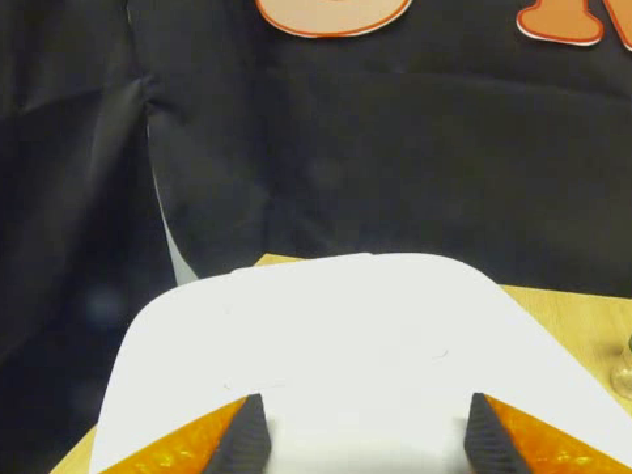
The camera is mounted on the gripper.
1. Estimate the true distance between point column 576, row 335 and point column 37, row 163. (Unit: cm)
81.4 cm
2. From this vantage point, how far off is point column 338, row 161? (Unit: cm)
64.2 cm
3. Tell me the distance between the camera and point column 597, row 160. (Unit: cm)
46.2 cm
4. Calculate the distance from point column 276, row 25 to point column 338, row 161. (Unit: cm)
26.6 cm
5. So how far away from us is point column 576, row 335 in this picture? (Unit: cm)
41.8 cm
6. Camera distance of point column 343, row 18? (Unit: cm)
52.0 cm
7. How much distance lies between point column 503, row 224 and point column 597, row 160, point to point? (Unit: cm)
17.7 cm
